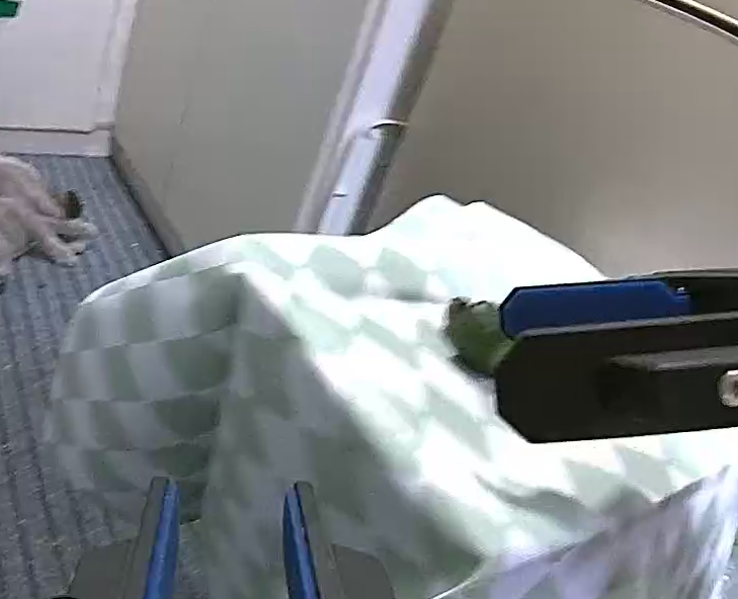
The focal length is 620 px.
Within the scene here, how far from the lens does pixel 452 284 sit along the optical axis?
1.044ft

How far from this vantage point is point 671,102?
449mm

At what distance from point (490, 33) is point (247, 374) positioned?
499 millimetres

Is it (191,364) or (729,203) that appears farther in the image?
(729,203)

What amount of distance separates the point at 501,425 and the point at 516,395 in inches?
5.39

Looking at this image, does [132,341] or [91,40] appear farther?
[91,40]

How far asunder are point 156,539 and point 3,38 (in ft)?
4.671

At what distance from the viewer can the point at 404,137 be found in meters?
0.717

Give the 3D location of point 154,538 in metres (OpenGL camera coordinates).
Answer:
(-0.035, -0.040, -0.094)

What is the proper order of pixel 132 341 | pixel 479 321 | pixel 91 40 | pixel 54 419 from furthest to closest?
pixel 91 40
pixel 54 419
pixel 132 341
pixel 479 321

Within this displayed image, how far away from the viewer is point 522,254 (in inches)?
15.04

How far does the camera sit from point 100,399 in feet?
1.037

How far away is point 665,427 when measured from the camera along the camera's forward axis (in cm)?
9.0

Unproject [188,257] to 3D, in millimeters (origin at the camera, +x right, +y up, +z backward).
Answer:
(-83, 20, -278)

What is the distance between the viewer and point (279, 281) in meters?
0.247

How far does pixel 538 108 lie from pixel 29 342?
2.369ft

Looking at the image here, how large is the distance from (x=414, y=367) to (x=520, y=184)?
398 mm

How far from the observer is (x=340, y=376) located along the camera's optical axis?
207mm

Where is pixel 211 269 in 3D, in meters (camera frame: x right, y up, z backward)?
(-0.067, 0.013, -0.260)

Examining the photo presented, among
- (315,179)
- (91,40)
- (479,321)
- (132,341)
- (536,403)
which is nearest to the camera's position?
(536,403)

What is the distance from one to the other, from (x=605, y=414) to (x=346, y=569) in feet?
0.160

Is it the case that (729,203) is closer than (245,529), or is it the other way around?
(245,529)

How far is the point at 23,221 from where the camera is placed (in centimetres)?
94.3
